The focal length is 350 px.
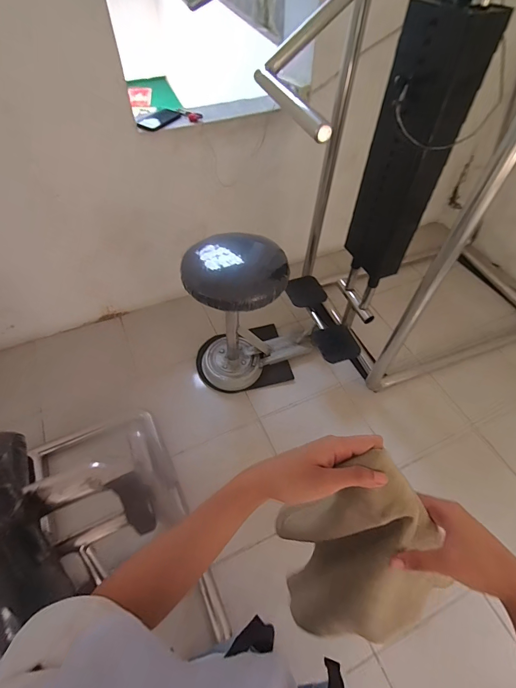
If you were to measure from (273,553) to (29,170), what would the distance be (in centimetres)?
147.8

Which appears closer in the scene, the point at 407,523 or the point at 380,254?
the point at 407,523

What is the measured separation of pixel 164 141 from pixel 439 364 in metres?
1.504

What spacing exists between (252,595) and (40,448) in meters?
0.892

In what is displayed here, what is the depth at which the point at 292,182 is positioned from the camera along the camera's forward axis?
5.304 ft

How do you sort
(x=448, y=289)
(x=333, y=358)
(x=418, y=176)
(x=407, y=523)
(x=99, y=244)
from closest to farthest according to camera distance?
(x=407, y=523), (x=418, y=176), (x=333, y=358), (x=99, y=244), (x=448, y=289)

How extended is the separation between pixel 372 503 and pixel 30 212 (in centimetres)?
145.3

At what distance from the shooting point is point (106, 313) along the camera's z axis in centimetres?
173.5

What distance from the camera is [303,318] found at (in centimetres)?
167.1

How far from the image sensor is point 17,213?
122.6cm

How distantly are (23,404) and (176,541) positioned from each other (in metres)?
1.410

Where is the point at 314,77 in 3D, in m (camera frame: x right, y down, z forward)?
(0.211, -1.004, 1.335)

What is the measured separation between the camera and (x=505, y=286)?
73.58 inches

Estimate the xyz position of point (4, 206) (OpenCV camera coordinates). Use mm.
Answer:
(-843, -455, 1176)

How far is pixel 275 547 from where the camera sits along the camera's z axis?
1.178 metres

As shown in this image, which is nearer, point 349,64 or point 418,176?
point 418,176

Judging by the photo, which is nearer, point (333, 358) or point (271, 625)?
point (271, 625)

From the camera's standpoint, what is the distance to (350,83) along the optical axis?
1123 mm

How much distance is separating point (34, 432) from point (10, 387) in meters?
0.256

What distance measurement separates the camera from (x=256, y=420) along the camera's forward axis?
1450 mm

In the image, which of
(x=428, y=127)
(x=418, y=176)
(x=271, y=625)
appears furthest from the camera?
(x=271, y=625)

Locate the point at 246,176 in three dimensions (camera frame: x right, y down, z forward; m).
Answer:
(-0.049, -0.726, 1.538)

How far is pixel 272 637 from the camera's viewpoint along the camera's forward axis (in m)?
1.051
